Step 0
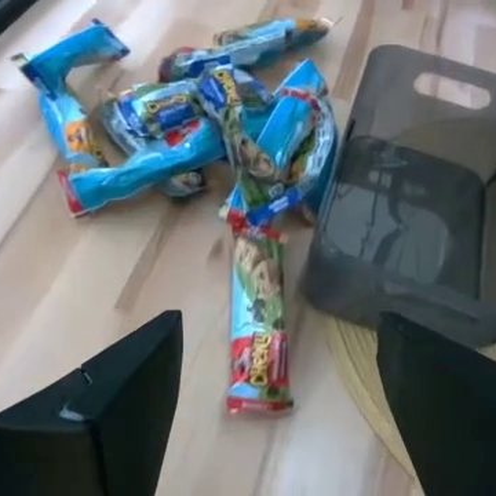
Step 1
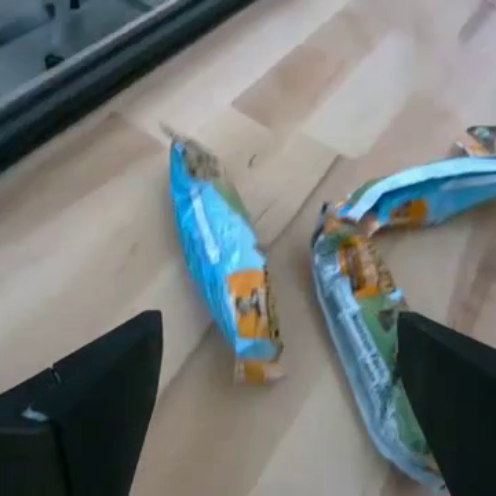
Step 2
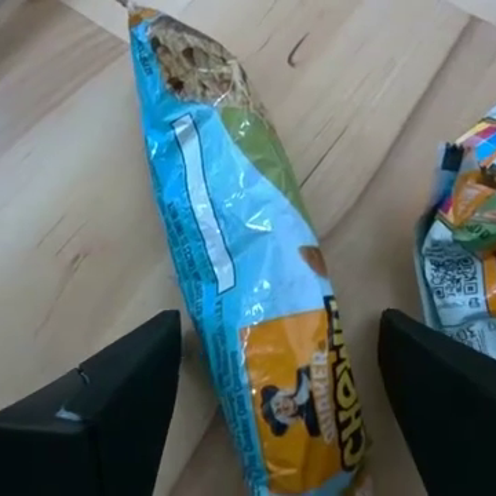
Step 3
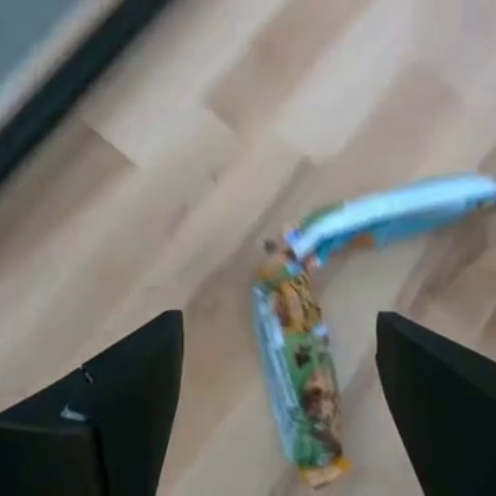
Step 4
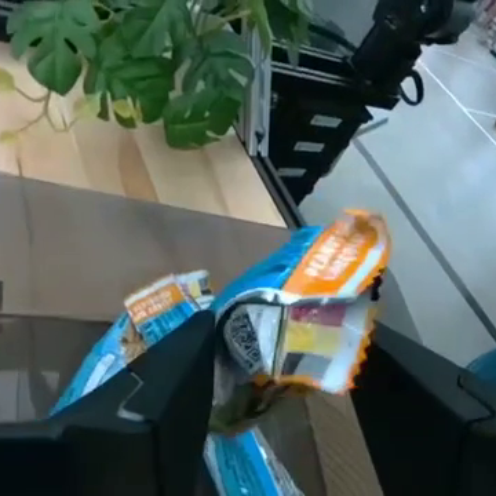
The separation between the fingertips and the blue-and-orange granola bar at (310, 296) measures 1.5 inches.
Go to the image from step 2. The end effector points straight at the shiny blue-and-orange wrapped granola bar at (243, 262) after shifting 0.4 inches to the left and 0.9 inches up.
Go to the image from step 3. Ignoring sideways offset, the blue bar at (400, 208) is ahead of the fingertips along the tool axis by 5.4 inches.
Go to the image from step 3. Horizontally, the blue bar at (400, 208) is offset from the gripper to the right.
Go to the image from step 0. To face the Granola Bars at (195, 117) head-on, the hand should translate 1.7 inches to the left and 1.4 inches up.
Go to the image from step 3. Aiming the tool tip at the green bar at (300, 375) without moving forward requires 0.9 inches to the right and 3.4 inches down.
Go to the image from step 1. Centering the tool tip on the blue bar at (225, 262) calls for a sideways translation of 0.7 inches to the left.
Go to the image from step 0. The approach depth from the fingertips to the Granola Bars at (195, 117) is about 9.8 inches.
